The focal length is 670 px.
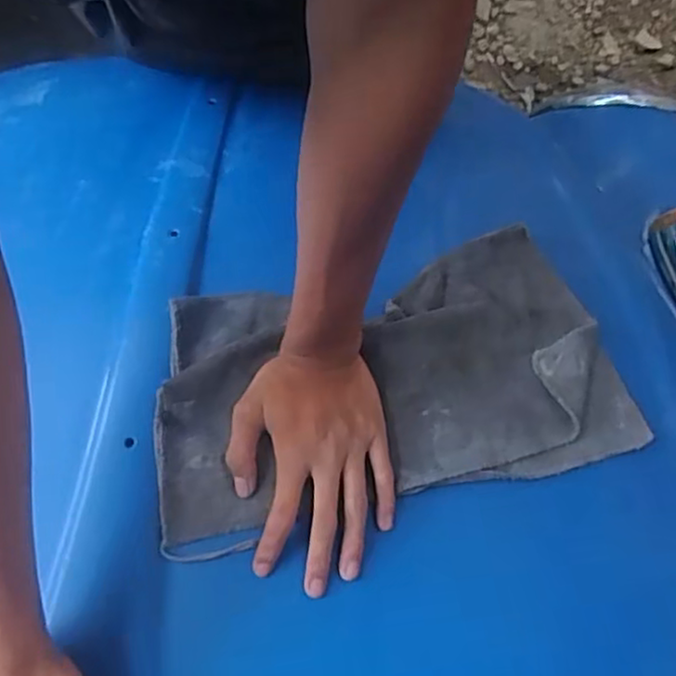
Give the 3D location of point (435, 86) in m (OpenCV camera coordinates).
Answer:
(0.045, -0.117, 0.310)

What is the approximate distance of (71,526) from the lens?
0.48 meters

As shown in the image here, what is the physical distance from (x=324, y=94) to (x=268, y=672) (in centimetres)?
38.7

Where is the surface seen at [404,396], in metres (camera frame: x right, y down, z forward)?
(0.050, 0.044, 0.502)

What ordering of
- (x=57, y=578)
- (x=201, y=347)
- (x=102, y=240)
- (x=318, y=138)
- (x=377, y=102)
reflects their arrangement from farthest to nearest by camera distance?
(x=102, y=240) → (x=201, y=347) → (x=57, y=578) → (x=318, y=138) → (x=377, y=102)

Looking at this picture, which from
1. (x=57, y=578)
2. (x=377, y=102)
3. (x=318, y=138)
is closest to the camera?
(x=377, y=102)

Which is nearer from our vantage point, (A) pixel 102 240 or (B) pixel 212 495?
(B) pixel 212 495

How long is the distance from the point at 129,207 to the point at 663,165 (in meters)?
0.62

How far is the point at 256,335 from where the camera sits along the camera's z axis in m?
0.53

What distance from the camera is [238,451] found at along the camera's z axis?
46.9 cm

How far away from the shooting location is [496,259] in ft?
1.87

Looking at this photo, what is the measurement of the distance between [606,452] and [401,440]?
16.3 cm

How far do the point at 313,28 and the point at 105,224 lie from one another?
33.9 cm

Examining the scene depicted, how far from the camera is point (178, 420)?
0.49 meters

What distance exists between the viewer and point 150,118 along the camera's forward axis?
66.7 cm

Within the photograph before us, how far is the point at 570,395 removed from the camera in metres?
0.52

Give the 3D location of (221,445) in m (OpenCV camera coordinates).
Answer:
(-0.085, 0.078, 0.494)

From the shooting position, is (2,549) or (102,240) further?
(102,240)

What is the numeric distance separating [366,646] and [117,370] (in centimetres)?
28.1

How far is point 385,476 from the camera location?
0.47 meters

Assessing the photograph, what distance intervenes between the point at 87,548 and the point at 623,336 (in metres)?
0.45

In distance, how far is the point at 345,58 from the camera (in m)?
0.31

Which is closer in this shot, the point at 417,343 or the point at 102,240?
the point at 417,343
